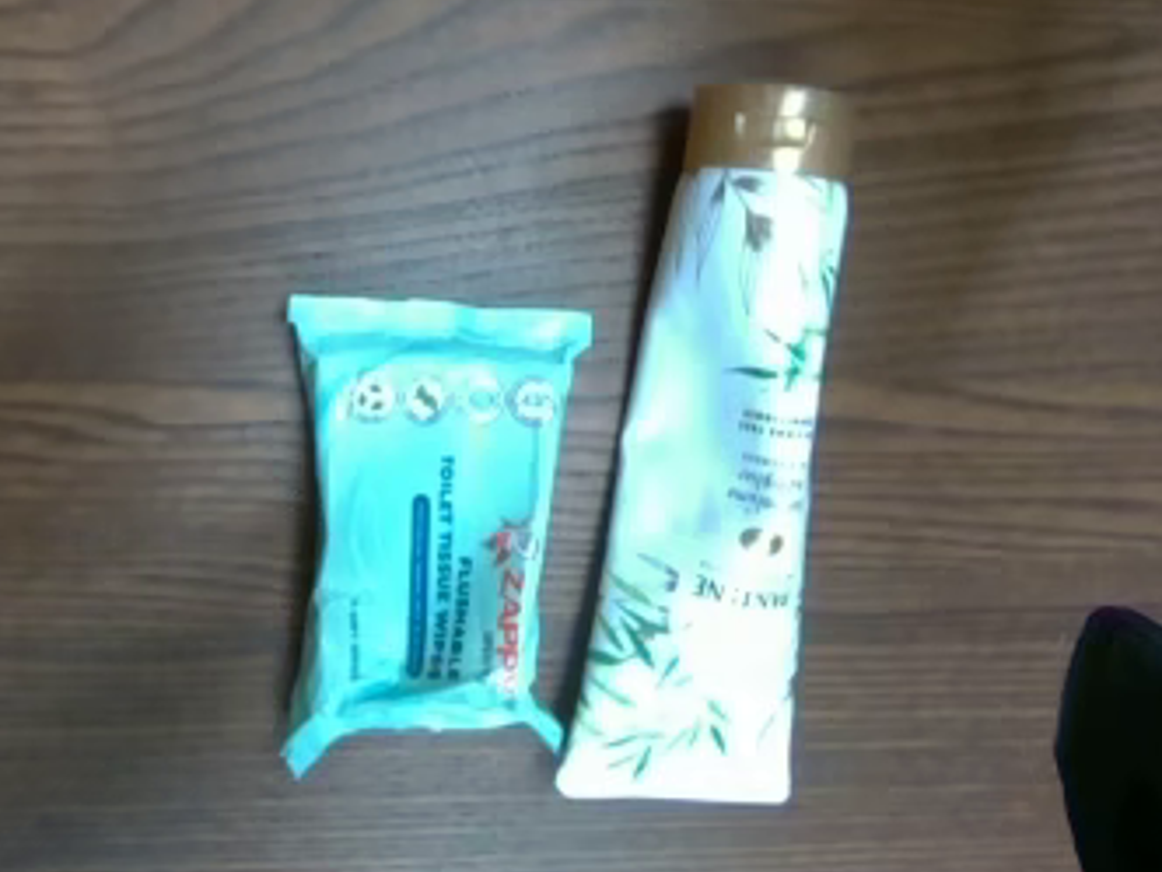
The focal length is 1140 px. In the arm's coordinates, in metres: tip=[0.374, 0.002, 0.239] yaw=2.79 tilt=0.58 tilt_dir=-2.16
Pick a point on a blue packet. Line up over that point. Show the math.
Blue packet: pixel (435, 376)
Where the gripper would land: (318, 478)
Offset right in the image ≈ 0.032 m
Offset up in the image ≈ 0.029 m
Image right, in the arm's axes = (cos(yaw), sin(yaw)) = (cos(2.79), sin(2.79)) = (-0.939, 0.344)
Image up, in the arm's axes = (-sin(yaw), cos(yaw)) = (-0.344, -0.939)
Move = offset right × image right + offset up × image up = 0.032 × (-0.939, 0.344) + 0.029 × (-0.344, -0.939) = (-0.040, -0.016) m
Target = tip + move = (0.374, 0.002) + (-0.040, -0.016) = (0.334, -0.014) m
Length of the move = √((-0.040)² + (-0.016)²) = 0.043 m
Lined up before the move (within 0.02 m)? 0.043 ≥ 0.02, so no
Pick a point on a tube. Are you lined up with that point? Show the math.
Tube: pixel (694, 646)
Where the gripper would land: (318, 478)
Offset right in the image ≈ 0.105 m
Offset up in the image ≈ -0.045 m
Image right, in the arm's axes = (cos(yaw), sin(yaw)) = (cos(2.79), sin(2.79)) = (-0.939, 0.344)
Image up, in the arm's axes = (-sin(yaw), cos(yaw)) = (-0.344, -0.939)
Move = offset right × image right + offset up × image up = 0.105 × (-0.939, 0.344) + (-0.045) × (-0.344, -0.939) = (-0.083, 0.078) m
Target = tip + move = (0.374, 0.002) + (-0.083, 0.078) = (0.291, 0.080) m
Length of the move = √((-0.083)² + 0.078²) = 0.114 m
Lined up (within 0.02 m)? 0.114 ≥ 0.02, so no
